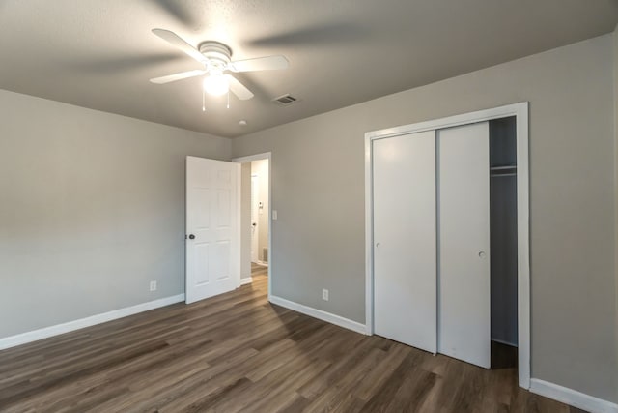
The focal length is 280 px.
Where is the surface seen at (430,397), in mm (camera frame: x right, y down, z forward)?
(878, 1378, 2010)

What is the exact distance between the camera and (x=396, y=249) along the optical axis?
278 cm

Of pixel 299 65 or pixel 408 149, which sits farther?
pixel 408 149

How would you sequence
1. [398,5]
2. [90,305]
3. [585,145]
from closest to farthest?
[398,5], [585,145], [90,305]

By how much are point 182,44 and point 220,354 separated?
2.49 m

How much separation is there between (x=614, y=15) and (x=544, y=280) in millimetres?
1711

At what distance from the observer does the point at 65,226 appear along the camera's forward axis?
9.93 ft

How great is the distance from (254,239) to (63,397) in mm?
4602

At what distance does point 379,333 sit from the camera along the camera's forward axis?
2.90 meters

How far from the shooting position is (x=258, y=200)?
6469 mm

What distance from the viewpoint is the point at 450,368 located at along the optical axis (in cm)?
235

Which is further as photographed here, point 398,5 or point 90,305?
point 90,305

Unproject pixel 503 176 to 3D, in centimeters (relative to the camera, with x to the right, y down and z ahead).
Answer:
(195, -30, 278)

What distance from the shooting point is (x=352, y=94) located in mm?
2766

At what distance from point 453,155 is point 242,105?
7.17 feet

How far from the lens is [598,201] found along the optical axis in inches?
72.8

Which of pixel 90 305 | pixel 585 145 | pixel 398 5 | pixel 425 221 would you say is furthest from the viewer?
pixel 90 305

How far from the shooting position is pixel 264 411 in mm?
1862

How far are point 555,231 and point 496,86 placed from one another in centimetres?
119

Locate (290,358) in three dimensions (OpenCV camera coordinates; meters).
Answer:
(-0.17, 1.37, 2.51)

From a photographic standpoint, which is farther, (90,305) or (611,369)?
(90,305)

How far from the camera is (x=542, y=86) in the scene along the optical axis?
204 centimetres

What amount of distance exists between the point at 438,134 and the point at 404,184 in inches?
21.3
